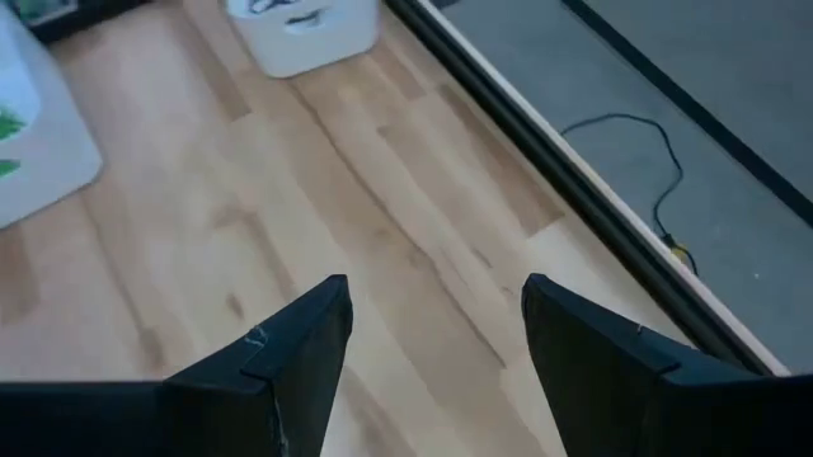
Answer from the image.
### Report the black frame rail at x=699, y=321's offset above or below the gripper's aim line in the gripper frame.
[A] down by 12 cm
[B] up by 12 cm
A

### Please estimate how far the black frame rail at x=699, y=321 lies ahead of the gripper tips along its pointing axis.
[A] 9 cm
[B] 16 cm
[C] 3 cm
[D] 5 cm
B

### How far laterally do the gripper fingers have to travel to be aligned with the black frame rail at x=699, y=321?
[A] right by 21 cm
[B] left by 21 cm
A

